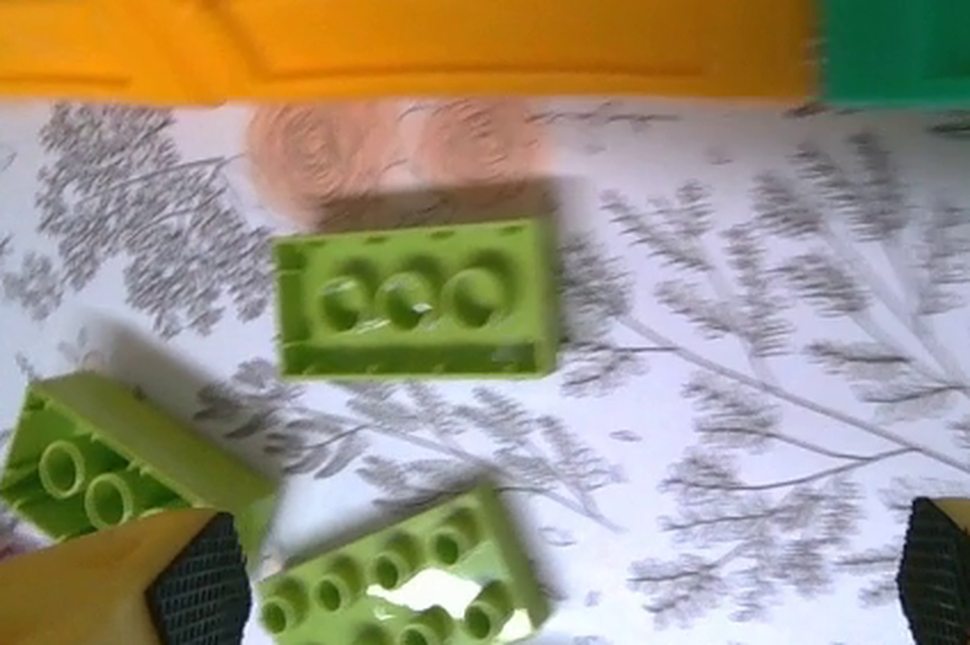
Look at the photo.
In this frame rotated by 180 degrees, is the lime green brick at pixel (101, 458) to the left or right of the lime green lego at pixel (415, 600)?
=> right
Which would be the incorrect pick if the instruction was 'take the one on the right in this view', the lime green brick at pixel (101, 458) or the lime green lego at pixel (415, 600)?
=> the lime green brick
